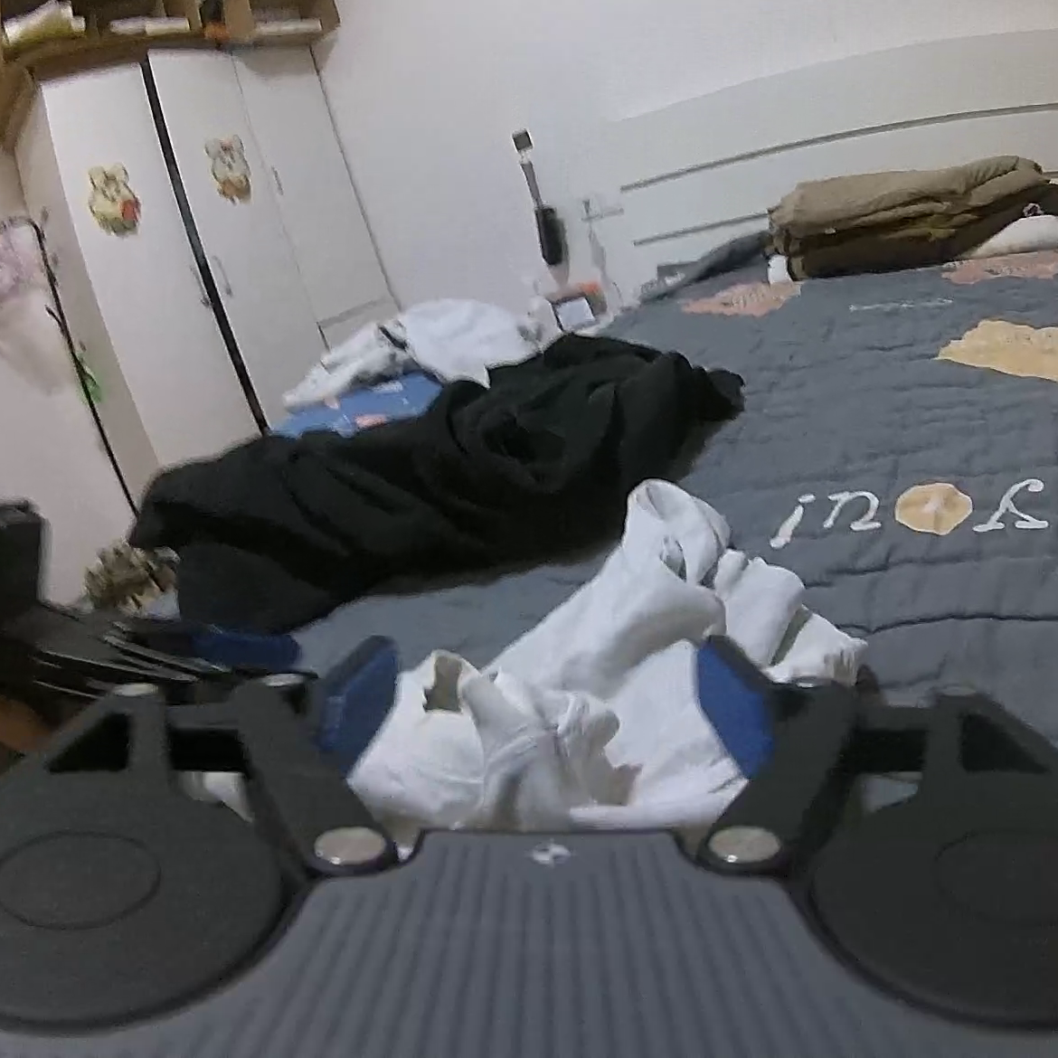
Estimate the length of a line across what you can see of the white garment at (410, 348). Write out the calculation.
True size ≈ 45.5 cm
Edge pixels: (321, 360), (536, 333)
Size in the image = √((536 − 321)² + (360 − 333)²) = 217 px
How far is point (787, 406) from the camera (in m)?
0.698
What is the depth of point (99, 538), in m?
2.020
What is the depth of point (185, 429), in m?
1.912
